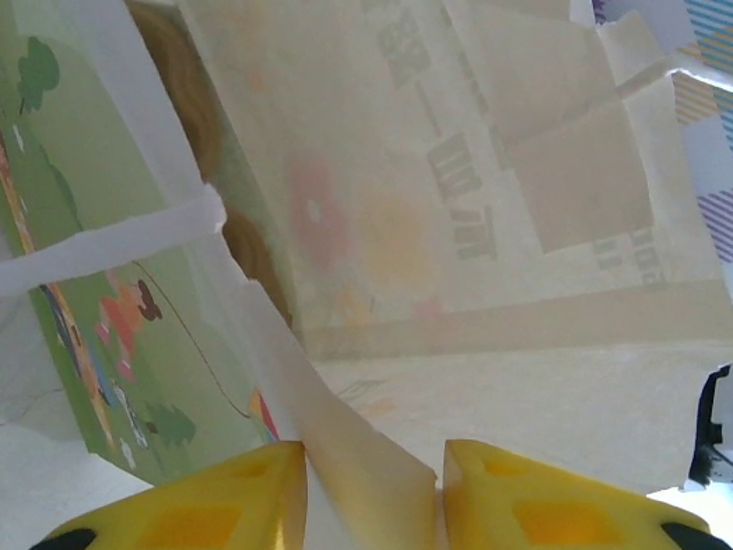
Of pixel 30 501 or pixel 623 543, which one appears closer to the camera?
pixel 623 543

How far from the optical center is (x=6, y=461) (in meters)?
0.26

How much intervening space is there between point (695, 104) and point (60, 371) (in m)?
0.69

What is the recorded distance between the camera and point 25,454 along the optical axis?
267mm

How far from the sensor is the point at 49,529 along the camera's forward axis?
0.27 m

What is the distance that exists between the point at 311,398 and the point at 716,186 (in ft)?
2.33

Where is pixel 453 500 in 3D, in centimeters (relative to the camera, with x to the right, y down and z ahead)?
(1.3, 3.4, 8.2)

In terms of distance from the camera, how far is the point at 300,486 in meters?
0.09

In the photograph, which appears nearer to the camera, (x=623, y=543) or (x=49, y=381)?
(x=623, y=543)

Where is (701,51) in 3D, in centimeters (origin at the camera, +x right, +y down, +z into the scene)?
(38.0, -25.4, 60.8)

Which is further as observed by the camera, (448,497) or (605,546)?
(448,497)

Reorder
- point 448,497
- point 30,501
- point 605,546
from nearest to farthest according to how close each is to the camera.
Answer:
point 605,546
point 448,497
point 30,501

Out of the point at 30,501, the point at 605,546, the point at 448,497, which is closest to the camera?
the point at 605,546

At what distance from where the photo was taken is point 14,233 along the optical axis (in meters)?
0.26

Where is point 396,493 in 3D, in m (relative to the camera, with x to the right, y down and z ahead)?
(0.005, 0.034, 0.085)

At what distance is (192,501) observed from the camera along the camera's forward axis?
7.1 cm

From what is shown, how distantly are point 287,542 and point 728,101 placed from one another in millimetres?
713

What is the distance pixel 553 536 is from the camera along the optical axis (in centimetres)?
7.1

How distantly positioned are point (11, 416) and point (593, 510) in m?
0.28

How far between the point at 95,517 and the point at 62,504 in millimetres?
251

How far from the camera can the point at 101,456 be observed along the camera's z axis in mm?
269

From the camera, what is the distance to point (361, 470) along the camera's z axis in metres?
0.08

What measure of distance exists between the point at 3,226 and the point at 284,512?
0.27 metres
